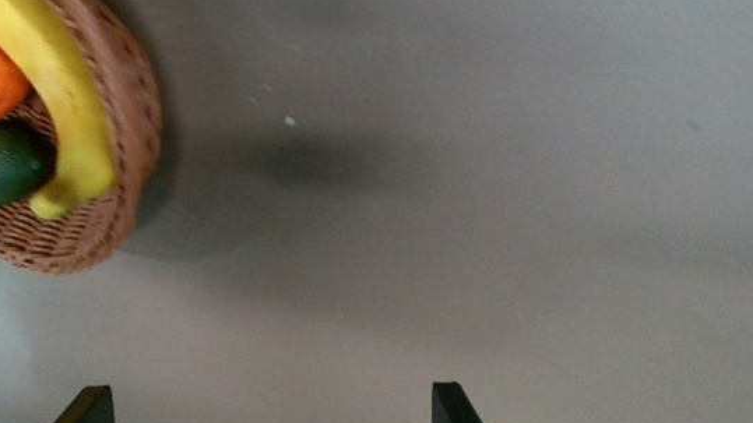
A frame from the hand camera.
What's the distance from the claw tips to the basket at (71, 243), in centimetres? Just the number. 27.5
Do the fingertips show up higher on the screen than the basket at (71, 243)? no
